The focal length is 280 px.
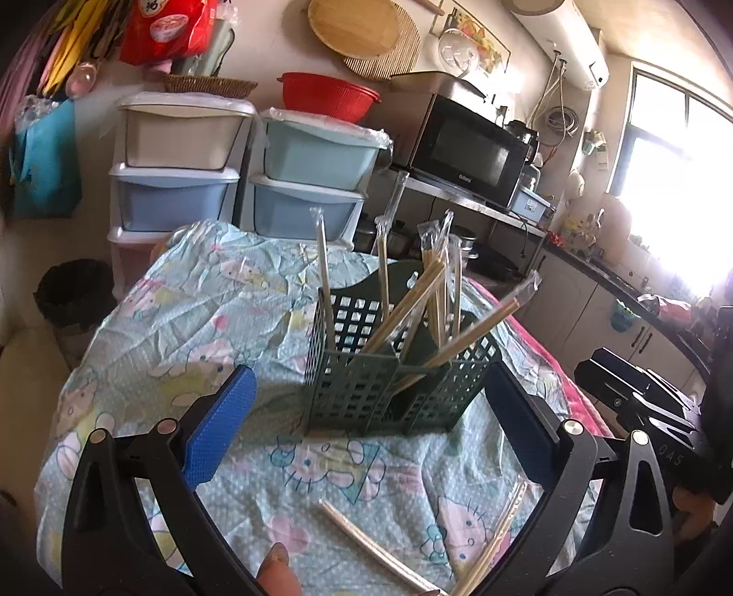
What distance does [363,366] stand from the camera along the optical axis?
21.4cm

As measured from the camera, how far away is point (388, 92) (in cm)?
86.2

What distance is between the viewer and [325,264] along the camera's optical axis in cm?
24.4

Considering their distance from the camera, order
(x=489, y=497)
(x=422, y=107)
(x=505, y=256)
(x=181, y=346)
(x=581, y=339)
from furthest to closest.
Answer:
(x=505, y=256), (x=581, y=339), (x=422, y=107), (x=181, y=346), (x=489, y=497)

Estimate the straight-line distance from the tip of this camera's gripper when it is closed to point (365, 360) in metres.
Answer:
0.083

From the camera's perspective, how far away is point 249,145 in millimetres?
588

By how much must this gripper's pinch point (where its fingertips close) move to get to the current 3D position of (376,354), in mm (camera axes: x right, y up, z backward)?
(9, -13, -83)

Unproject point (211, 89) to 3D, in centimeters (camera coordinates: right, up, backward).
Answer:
(-36.4, 47.8, -46.4)

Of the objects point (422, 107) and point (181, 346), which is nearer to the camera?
point (181, 346)

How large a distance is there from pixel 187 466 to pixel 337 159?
70.7cm

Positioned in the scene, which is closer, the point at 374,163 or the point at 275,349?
the point at 275,349

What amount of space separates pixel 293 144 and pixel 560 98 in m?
1.790

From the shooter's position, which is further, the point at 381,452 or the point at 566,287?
the point at 566,287

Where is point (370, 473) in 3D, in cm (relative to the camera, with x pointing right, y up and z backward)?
(0.5, -16.6, -22.0)

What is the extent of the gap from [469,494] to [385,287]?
227 mm

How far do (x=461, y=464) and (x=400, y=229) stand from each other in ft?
3.376

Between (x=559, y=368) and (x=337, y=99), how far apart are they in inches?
31.40

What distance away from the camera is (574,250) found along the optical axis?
1511mm

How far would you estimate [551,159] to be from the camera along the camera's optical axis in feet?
4.820

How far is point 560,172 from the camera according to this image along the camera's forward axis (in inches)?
57.41

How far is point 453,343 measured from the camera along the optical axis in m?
0.229

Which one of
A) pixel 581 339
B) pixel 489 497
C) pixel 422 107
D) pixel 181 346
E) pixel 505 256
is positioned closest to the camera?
pixel 489 497

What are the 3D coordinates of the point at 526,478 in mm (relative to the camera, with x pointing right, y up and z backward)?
(187, -217, -236)

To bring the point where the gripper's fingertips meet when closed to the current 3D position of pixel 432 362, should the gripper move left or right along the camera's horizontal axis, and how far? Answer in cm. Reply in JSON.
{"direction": "right", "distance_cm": 5.9}

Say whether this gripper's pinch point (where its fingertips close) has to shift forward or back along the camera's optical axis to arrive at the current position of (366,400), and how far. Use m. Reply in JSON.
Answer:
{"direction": "forward", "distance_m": 0.106}

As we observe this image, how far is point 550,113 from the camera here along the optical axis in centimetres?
131.4

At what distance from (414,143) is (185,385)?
2.624ft
